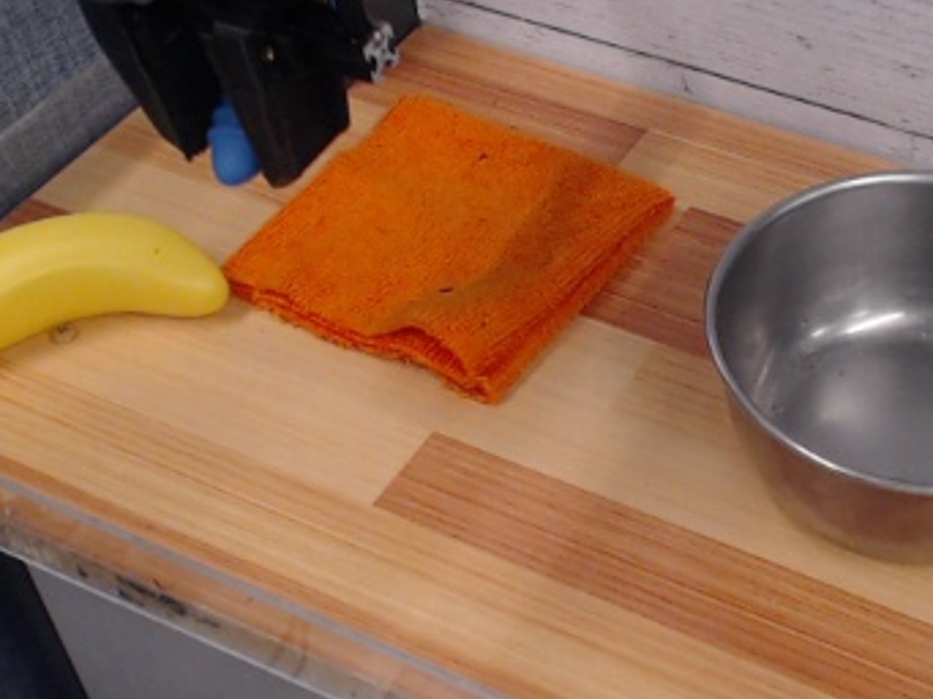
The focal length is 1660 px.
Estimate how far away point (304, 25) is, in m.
0.373
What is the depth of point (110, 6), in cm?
38.4
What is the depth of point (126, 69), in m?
0.401
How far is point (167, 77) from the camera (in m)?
0.405
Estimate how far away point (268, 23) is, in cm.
36.9
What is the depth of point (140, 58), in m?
0.395
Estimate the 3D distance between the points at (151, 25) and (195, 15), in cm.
1.6
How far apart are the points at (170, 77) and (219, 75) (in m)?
0.018
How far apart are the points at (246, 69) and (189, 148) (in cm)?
5.4
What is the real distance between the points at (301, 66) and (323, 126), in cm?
3.1
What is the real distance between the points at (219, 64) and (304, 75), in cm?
5.0
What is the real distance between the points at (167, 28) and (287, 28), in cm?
4.6
